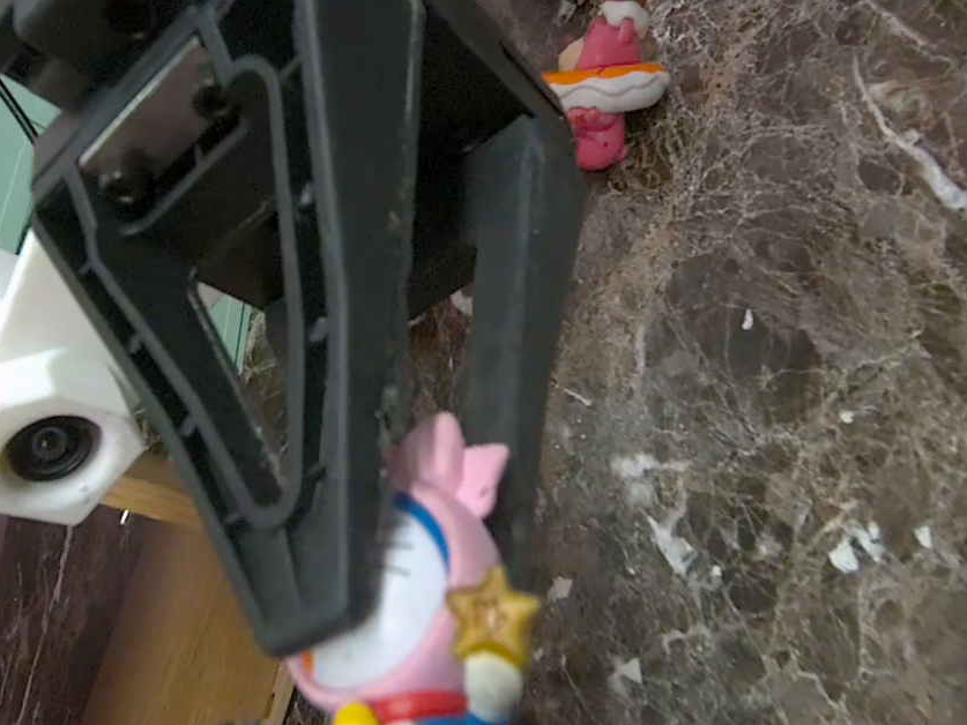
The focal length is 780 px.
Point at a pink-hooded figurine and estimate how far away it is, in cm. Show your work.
Position in the image: (421, 680)
Endpoints: (330, 640), (522, 679)
Apparent span = √((522 − 330)² + (679 − 640)²) = 196 px
True span ≈ 2.1 cm
Depth = focal length × true span / apparent span = 780 × 2.1 / 196 = 8.4 cm
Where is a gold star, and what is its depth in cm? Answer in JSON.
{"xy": [490, 607], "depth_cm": 8.5}
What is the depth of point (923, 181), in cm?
24.0
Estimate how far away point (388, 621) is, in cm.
8.4
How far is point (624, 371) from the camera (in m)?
0.29
